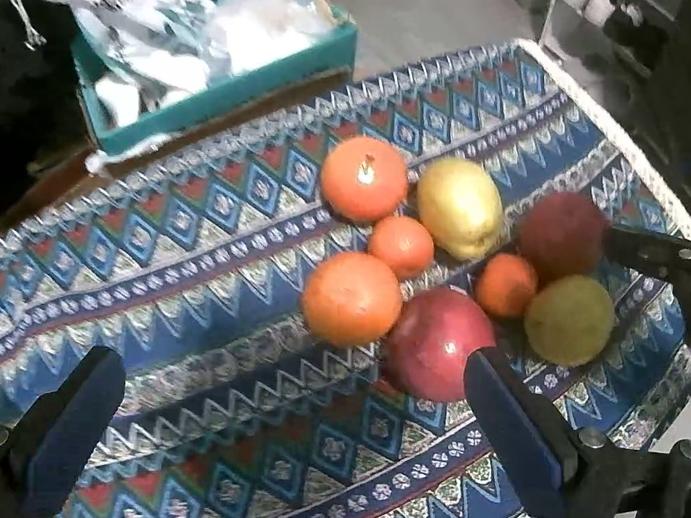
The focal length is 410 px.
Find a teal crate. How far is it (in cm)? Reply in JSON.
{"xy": [333, 52], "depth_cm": 48.6}
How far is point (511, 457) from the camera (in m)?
0.076
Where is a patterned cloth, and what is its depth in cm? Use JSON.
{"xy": [262, 494], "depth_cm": 22.5}
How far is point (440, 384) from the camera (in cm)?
21.1
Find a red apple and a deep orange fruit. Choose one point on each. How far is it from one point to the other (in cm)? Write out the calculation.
Red apple: at (441, 327), depth: about 21.7 cm
Deep orange fruit: at (352, 297), depth: about 24.9 cm
Offset across the image: about 4.9 cm
Depth offset = 24.9 - 21.7 = 3.2 cm
Distance = sqrt(offset across the image^2 + depth offset^2) = sqrt(4.9^2 + 3.2^2) = 5.9 cm
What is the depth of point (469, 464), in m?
0.218
